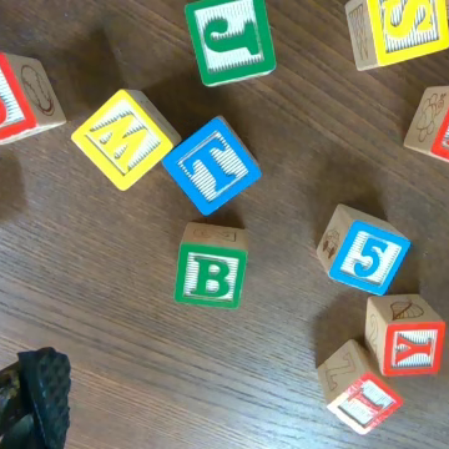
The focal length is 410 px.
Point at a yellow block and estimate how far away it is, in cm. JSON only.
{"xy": [122, 139], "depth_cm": 16.3}
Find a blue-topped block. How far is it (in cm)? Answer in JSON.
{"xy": [211, 164], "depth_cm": 16.8}
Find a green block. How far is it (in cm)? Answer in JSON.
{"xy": [227, 23], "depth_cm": 15.3}
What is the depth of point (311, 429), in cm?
25.2
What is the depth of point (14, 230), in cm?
20.2
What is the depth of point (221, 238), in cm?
19.0
